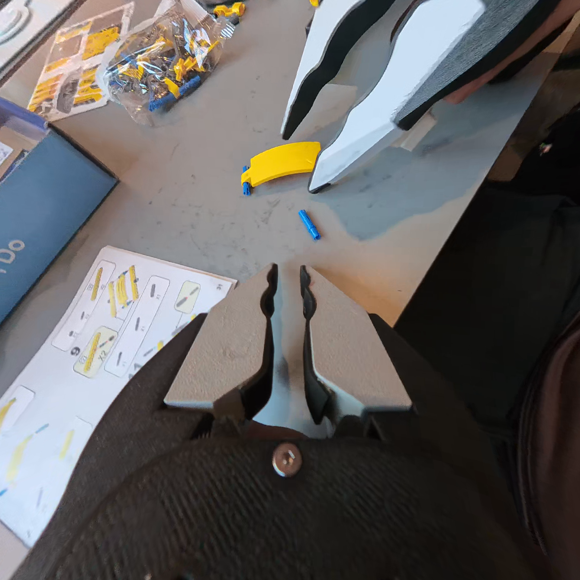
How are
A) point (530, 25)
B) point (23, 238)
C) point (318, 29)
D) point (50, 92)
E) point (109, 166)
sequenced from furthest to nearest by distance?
1. point (50, 92)
2. point (109, 166)
3. point (23, 238)
4. point (318, 29)
5. point (530, 25)

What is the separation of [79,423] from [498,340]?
1.018 ft

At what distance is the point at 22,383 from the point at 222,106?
0.27m

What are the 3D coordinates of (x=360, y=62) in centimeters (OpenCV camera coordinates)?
(4.3, -14.0, 15.1)

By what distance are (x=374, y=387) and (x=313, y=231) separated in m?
0.11

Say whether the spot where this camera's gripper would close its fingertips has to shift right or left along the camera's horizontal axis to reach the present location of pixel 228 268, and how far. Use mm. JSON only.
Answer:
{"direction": "left", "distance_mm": 43}

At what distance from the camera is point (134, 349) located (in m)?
0.16

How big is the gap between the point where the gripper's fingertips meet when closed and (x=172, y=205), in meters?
0.12

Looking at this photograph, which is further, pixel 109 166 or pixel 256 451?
pixel 109 166

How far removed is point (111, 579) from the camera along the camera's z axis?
37mm

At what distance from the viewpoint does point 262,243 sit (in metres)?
0.17

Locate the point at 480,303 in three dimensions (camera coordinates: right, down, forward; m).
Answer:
(0.166, 0.012, 0.212)

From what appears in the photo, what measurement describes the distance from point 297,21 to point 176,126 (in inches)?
6.08

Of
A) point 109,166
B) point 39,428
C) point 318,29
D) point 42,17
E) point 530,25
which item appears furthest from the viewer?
point 42,17

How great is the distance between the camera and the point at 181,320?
0.16 meters

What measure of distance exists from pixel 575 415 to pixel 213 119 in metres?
0.34

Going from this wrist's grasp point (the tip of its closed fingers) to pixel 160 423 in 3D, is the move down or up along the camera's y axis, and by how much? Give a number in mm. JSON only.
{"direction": "down", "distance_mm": 48}

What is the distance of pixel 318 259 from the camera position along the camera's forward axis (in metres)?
0.16

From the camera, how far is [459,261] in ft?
0.74

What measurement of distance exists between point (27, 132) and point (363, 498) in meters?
0.38

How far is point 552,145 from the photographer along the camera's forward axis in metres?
0.60

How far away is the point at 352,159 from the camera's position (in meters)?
0.14

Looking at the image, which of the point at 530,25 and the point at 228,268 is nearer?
the point at 530,25

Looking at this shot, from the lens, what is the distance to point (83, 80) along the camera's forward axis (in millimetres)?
289

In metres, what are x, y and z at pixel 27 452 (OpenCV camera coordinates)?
(-0.159, 0.098, 0.148)

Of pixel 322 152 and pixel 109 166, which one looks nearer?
pixel 322 152

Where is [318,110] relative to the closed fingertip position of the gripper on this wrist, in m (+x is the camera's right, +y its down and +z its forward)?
(0.023, -0.129, 0.043)
